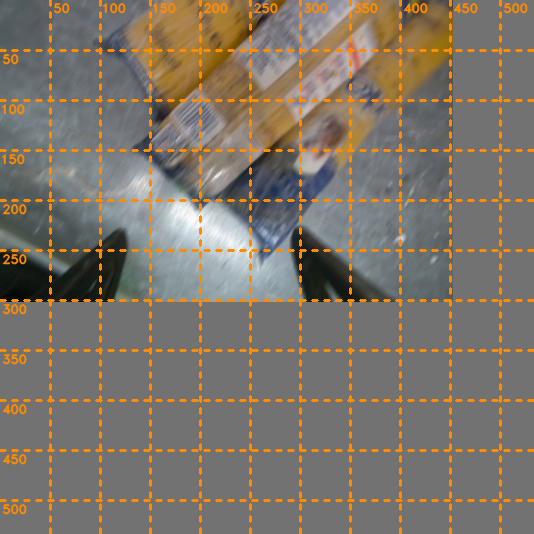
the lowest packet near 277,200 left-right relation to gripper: right
